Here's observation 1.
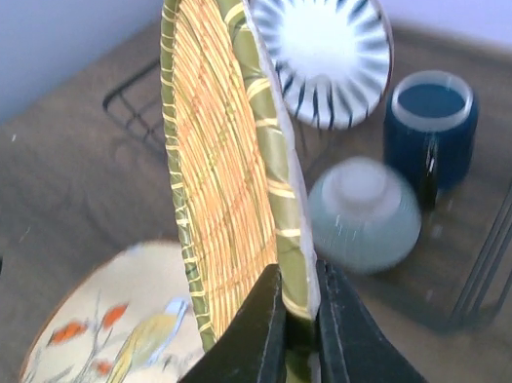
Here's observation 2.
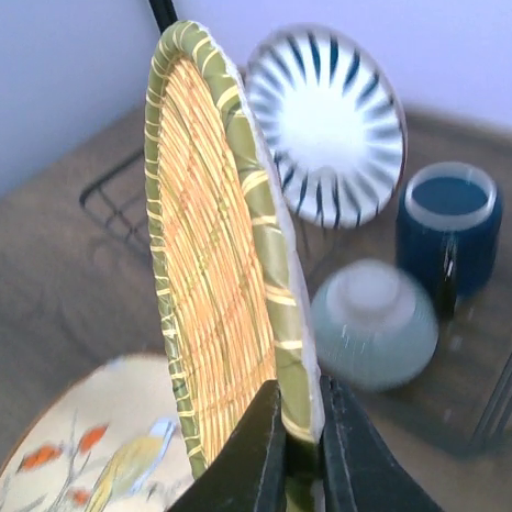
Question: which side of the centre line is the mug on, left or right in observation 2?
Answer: right

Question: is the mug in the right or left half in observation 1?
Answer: right

